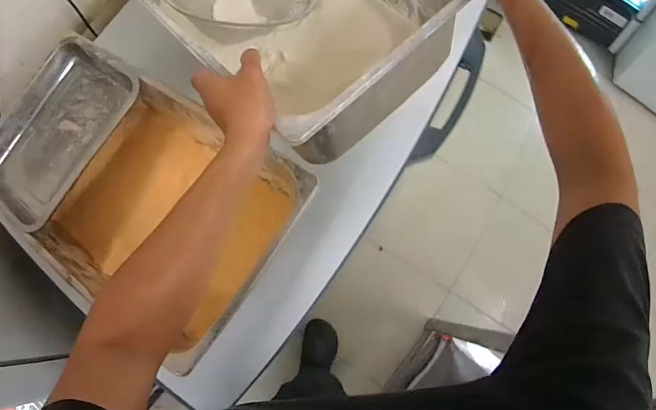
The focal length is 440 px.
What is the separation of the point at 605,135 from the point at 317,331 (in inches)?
49.96

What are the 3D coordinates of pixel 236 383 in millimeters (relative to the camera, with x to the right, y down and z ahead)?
(-135, 298, 671)

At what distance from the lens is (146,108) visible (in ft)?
2.247

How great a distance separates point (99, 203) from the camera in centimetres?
67.3

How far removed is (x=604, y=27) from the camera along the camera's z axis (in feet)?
5.080

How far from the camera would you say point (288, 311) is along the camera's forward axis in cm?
69.3

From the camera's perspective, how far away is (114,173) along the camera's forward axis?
2.225 ft

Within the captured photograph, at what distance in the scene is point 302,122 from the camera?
1.364ft

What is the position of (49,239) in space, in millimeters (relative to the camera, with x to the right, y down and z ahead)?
(-431, 70, 590)

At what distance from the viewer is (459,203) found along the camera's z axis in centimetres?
159.5

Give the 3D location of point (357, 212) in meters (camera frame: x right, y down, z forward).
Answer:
(0.048, 0.012, 0.713)

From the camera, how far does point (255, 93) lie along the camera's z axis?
1.356 ft

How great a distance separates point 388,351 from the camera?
1.496m
